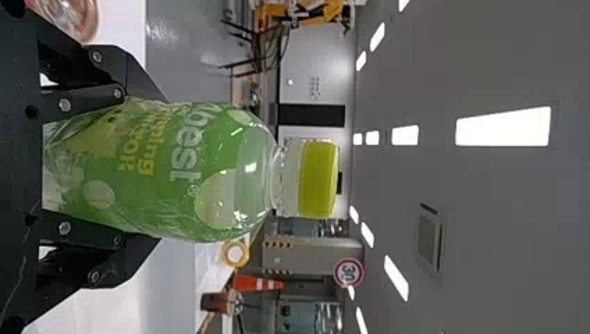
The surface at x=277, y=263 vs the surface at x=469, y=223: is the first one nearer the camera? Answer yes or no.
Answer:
No
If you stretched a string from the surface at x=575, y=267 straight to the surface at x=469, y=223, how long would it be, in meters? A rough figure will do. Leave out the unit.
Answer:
1.1
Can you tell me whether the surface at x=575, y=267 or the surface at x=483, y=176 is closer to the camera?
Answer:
surface at x=575, y=267
